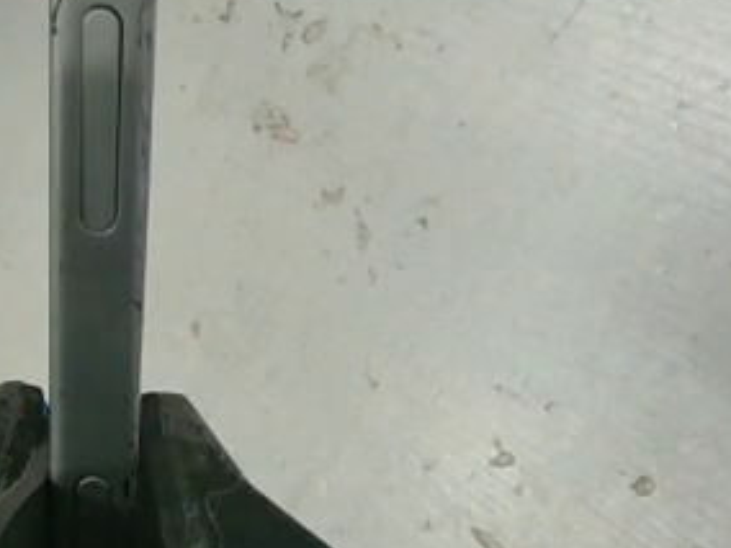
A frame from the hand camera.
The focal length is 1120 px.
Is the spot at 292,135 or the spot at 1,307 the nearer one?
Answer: spot at 292,135
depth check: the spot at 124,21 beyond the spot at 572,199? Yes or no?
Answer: No.
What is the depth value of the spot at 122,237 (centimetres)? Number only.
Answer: 8.7
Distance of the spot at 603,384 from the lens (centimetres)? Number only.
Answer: 30.9
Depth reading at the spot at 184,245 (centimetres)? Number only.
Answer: 38.8
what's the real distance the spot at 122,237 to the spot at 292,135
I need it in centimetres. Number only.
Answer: 28.6
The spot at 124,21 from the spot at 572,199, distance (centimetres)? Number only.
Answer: 24.8
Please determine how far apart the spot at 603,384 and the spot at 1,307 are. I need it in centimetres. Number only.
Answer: 24.3
